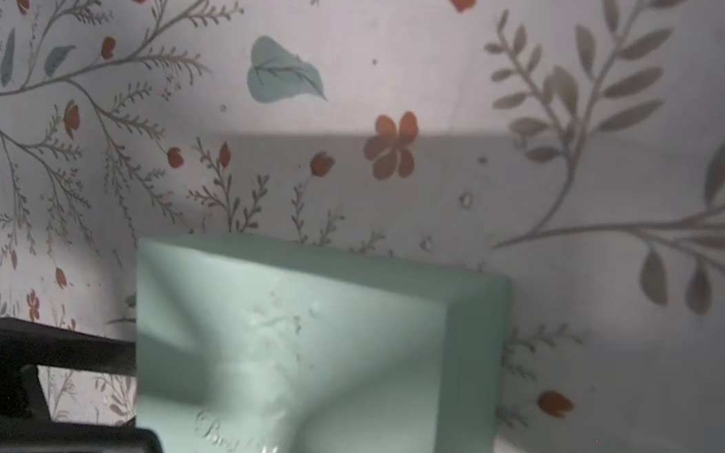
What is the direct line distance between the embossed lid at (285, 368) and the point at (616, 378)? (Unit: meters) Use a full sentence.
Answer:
The real-world distance between the embossed lid at (285, 368) and the point at (616, 378) is approximately 0.07 metres.
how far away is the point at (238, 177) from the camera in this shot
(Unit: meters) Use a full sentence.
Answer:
The distance from the camera to the point at (238, 177) is 0.16 metres.
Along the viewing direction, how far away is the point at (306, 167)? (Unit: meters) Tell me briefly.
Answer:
The point at (306, 167) sits 0.14 metres from the camera.
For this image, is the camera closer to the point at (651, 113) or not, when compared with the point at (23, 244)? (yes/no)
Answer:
Yes
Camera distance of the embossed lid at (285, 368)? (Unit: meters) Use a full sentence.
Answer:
From the lens, the embossed lid at (285, 368) is about 0.10 metres away.
